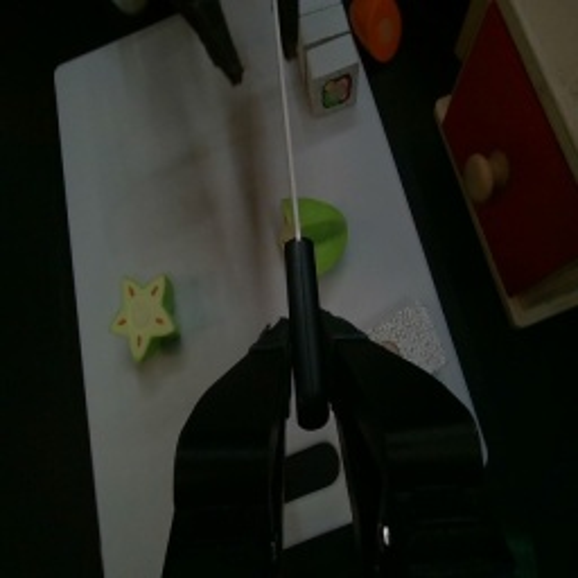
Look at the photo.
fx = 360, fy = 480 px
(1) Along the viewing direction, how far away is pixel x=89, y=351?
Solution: 27.7 cm
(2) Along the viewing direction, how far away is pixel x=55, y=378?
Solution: 27.8 cm
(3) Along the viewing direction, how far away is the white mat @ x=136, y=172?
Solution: 30.3 cm
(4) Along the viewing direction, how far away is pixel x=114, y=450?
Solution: 26.3 cm
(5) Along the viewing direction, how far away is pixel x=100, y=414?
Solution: 26.9 cm
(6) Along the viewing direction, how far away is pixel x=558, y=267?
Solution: 19.5 cm
